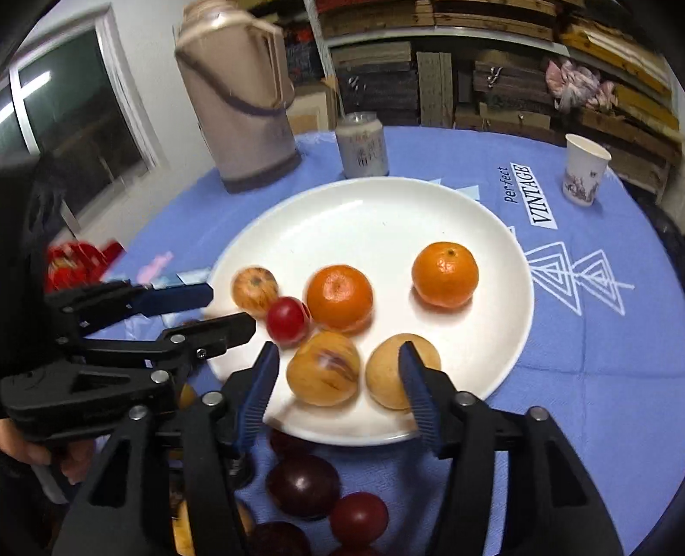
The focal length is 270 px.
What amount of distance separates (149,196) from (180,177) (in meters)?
0.21

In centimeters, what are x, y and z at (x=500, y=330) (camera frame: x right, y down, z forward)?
(10.3, 3.4, 14.8)

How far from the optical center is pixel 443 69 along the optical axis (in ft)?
2.80

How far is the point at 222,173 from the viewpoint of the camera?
1.374ft

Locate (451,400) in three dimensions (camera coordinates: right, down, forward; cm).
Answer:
(3.4, 3.8, 7.1)

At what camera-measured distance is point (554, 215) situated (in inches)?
9.37

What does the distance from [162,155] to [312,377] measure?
1.48 m

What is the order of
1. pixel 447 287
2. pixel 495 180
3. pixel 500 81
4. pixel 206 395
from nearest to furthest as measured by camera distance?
pixel 206 395, pixel 447 287, pixel 495 180, pixel 500 81

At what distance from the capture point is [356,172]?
34.1 centimetres

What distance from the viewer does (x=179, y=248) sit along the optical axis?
34.2cm

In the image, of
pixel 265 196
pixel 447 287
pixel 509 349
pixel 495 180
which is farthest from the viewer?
pixel 265 196

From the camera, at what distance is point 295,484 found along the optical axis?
0.10 m

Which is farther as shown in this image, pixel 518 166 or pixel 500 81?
pixel 500 81

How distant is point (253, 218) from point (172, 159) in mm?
1215

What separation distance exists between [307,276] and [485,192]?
244 mm

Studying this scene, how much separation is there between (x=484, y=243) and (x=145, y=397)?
243 mm

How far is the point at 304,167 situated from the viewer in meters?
0.44

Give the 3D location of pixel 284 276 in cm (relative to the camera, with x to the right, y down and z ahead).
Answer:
(-5.3, -0.1, 24.1)

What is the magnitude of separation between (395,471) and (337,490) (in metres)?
0.04

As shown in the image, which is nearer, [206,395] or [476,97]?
[206,395]

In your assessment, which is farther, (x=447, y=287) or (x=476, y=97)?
(x=476, y=97)

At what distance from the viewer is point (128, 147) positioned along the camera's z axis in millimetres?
915

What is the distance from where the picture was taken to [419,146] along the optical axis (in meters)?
0.41
